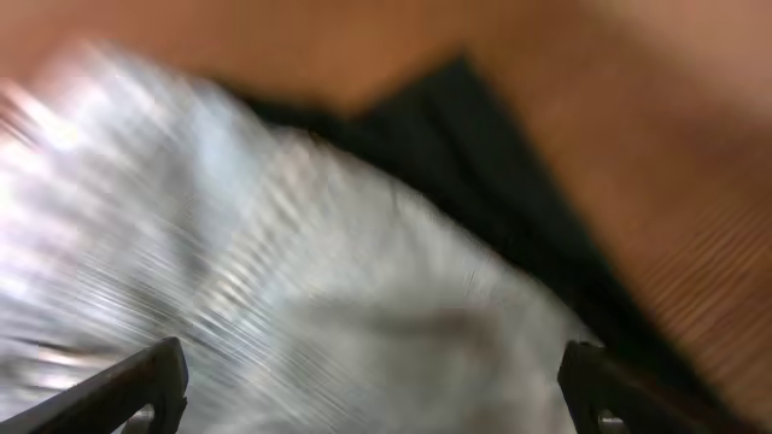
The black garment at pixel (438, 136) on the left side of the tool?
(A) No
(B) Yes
(A) No
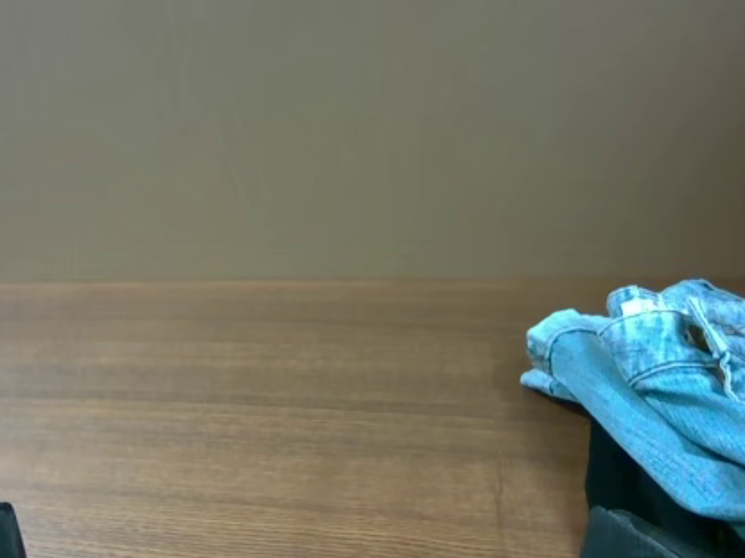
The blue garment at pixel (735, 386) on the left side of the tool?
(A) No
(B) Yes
(A) No
